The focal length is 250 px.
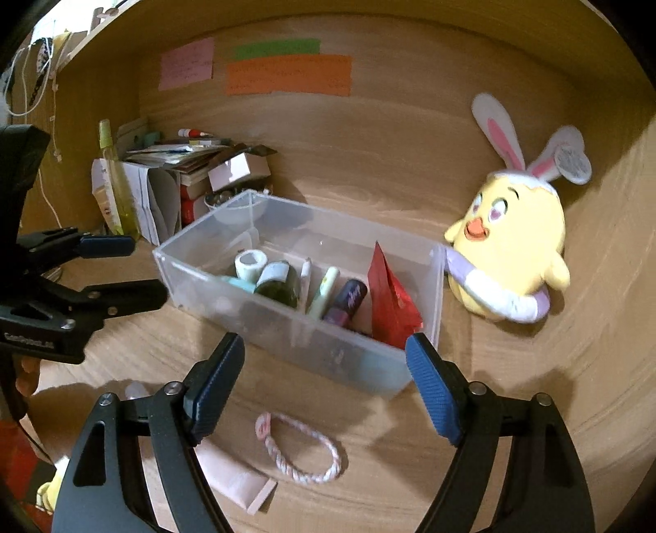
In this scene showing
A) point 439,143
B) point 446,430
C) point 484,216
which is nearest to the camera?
point 446,430

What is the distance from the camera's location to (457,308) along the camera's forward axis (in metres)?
0.286

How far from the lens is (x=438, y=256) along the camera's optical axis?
25.3 centimetres

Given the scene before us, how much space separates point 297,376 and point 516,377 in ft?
0.787

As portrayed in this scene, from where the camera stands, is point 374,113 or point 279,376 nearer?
point 279,376

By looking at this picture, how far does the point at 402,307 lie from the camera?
207 mm

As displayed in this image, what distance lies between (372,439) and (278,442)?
7.4 cm

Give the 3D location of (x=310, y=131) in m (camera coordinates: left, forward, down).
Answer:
(0.020, 0.336, -0.209)

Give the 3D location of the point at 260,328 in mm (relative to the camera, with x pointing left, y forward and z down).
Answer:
(51, 202, 46)

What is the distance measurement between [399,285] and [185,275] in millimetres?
196

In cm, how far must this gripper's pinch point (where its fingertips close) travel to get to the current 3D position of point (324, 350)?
5.5

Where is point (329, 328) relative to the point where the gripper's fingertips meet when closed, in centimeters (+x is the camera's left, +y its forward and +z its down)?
(-0.3, 3.5, 0.0)

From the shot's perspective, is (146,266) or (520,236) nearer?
(520,236)

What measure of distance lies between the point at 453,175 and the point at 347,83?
0.649 ft

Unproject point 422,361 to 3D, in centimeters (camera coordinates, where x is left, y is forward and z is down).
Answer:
(-4.0, 9.4, 3.6)

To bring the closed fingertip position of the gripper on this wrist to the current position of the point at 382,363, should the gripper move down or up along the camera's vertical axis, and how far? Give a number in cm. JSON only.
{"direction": "down", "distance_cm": 2.6}

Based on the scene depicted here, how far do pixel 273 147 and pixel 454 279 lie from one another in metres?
0.327

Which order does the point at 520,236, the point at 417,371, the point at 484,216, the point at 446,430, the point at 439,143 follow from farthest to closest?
the point at 439,143, the point at 484,216, the point at 520,236, the point at 417,371, the point at 446,430

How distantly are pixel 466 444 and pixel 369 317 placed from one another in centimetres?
21.7

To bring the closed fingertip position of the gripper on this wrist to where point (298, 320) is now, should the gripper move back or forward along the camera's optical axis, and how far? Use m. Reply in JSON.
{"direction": "forward", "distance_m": 0.039}

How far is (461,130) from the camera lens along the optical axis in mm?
266

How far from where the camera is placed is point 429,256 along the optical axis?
0.895 feet

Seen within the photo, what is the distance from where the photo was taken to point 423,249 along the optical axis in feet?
0.890

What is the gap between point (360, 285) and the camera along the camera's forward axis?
0.261 metres

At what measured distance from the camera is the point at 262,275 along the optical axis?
236 millimetres

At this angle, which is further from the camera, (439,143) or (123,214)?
(123,214)

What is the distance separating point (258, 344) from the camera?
8.96 inches
